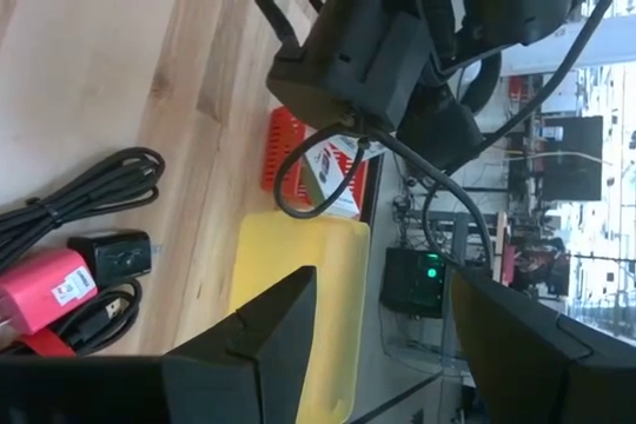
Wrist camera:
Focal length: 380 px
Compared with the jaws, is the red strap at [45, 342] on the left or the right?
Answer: left
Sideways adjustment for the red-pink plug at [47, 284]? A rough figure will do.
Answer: left 18 centimetres
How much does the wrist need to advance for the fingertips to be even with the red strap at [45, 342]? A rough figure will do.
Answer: 8 centimetres
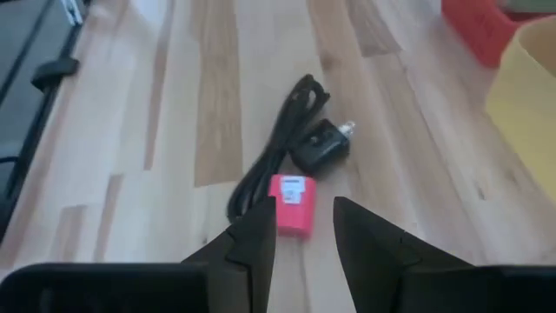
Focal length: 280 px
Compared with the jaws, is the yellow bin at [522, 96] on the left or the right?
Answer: right
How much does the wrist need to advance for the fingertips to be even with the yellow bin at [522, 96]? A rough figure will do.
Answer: 10 centimetres
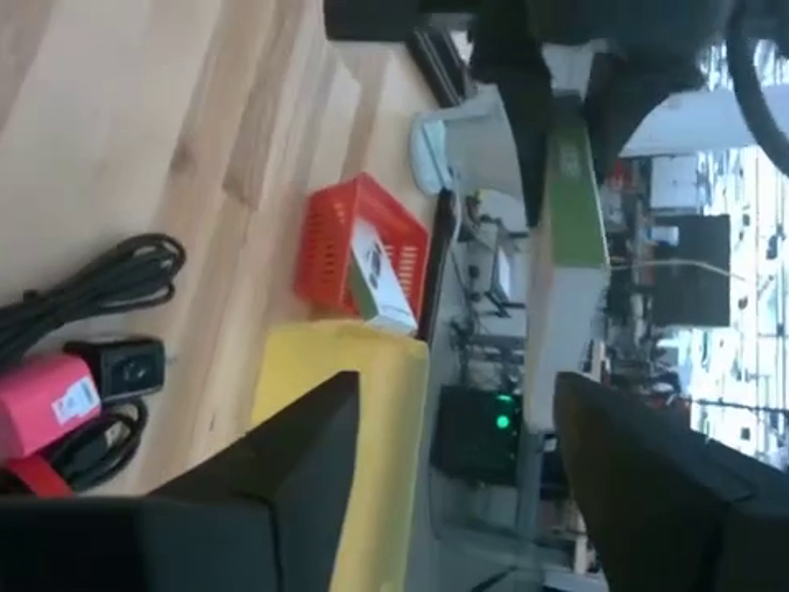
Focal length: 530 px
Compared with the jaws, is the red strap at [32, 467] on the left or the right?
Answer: left
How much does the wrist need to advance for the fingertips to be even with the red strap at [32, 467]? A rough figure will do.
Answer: 10 centimetres
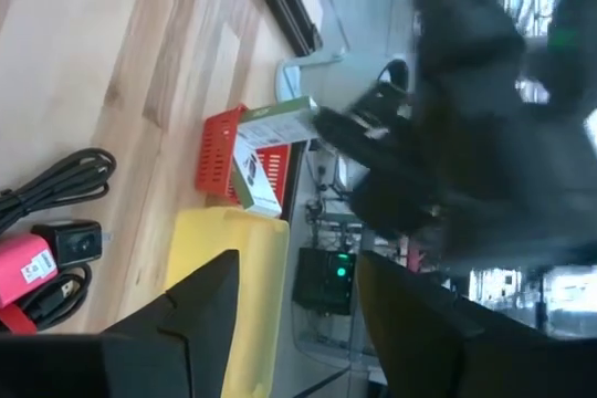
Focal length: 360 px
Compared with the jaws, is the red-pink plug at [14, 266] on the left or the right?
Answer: left
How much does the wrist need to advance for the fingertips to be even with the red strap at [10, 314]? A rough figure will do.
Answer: 10 centimetres
